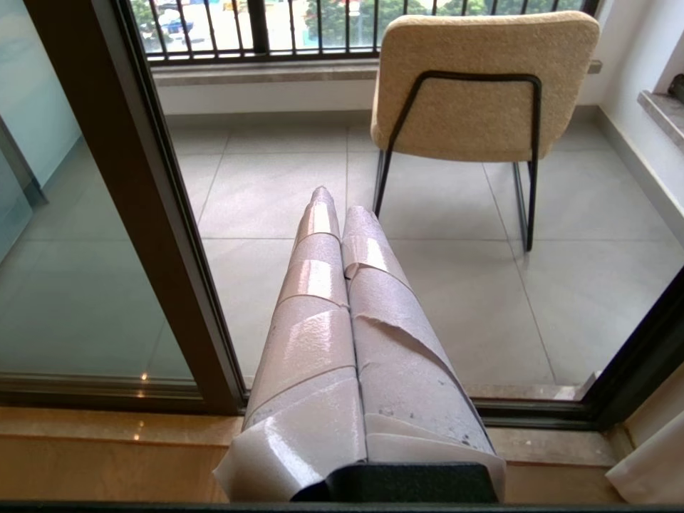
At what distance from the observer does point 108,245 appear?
80.0 cm

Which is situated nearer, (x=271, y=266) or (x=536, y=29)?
(x=536, y=29)

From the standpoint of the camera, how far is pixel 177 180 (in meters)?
0.734

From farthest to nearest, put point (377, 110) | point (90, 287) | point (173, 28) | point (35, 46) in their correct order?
point (173, 28) → point (377, 110) → point (90, 287) → point (35, 46)

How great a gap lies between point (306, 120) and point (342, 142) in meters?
0.270

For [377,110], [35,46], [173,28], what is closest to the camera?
[35,46]

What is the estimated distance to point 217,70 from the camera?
2151 millimetres

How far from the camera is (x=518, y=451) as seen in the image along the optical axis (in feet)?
3.842

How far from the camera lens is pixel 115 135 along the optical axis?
2.033 ft

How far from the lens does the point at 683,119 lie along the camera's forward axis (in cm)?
180.5

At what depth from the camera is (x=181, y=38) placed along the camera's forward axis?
2133 millimetres

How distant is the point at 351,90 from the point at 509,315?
1315mm

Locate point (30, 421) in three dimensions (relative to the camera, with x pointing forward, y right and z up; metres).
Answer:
(1.187, -0.856, -0.454)

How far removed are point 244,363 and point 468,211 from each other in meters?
1.054

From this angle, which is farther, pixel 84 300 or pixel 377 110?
pixel 377 110

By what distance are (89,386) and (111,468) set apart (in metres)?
0.217

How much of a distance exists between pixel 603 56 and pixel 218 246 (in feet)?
6.105

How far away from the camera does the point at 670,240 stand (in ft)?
5.786

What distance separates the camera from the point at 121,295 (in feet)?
2.969

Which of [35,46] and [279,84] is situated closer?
[35,46]

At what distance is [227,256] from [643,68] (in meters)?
1.842

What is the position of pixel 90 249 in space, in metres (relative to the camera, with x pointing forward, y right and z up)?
(0.812, -0.462, 0.013)

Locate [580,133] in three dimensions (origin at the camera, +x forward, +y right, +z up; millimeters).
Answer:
(2256, 1094, 566)
